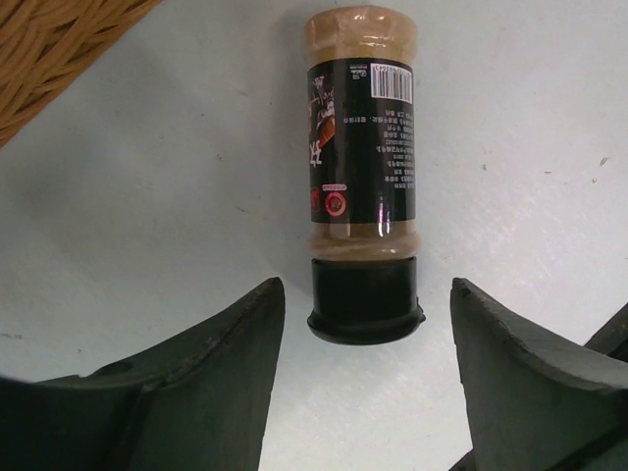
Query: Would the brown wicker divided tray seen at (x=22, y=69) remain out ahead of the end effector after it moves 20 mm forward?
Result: yes
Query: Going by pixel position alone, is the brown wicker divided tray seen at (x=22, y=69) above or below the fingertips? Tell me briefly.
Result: In the camera image, the brown wicker divided tray seen at (x=22, y=69) is above the fingertips.
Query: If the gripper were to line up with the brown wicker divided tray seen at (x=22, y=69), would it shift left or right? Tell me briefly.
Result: Confirmed: left.
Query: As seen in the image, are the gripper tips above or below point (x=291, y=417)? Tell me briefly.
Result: The gripper tips appear above point (x=291, y=417) in the image.
